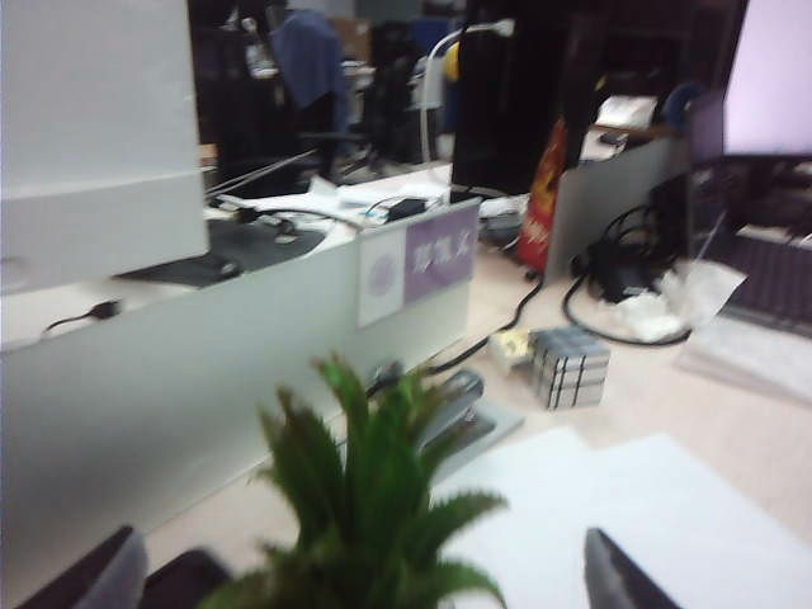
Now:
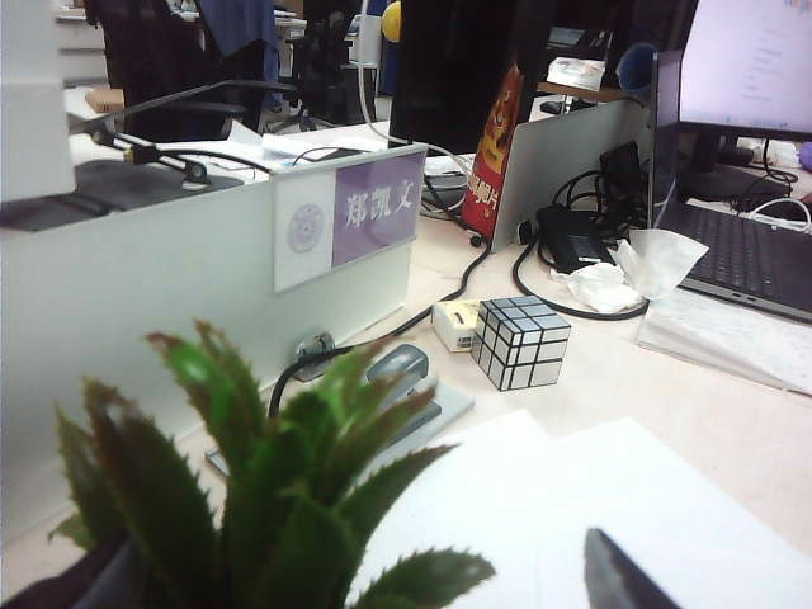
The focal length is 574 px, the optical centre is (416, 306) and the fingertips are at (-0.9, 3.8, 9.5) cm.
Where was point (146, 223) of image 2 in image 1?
[267, 279]
